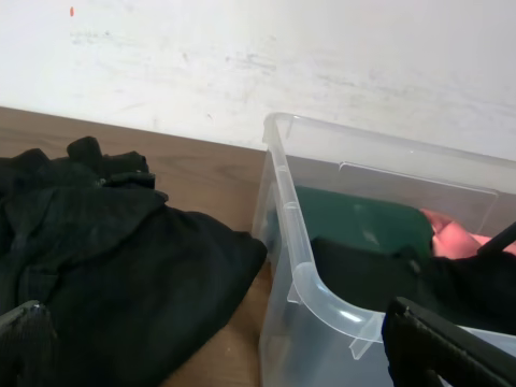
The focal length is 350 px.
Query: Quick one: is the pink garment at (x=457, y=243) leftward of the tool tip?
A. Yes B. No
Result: B.
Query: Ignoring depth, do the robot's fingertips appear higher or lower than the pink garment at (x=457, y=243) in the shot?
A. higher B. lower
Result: B.
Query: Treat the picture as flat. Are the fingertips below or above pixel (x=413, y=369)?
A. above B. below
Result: A.
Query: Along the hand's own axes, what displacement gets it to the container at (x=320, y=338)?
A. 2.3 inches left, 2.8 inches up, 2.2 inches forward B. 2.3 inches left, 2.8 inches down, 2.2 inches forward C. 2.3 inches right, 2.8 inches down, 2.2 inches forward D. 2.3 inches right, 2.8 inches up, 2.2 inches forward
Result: C.
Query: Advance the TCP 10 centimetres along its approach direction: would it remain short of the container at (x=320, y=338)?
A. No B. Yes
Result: A.
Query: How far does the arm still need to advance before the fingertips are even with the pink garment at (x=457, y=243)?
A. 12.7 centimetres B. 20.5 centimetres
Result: B.
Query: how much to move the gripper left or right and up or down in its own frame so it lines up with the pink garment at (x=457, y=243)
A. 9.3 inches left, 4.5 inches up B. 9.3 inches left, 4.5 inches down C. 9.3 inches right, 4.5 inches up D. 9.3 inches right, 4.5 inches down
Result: D.
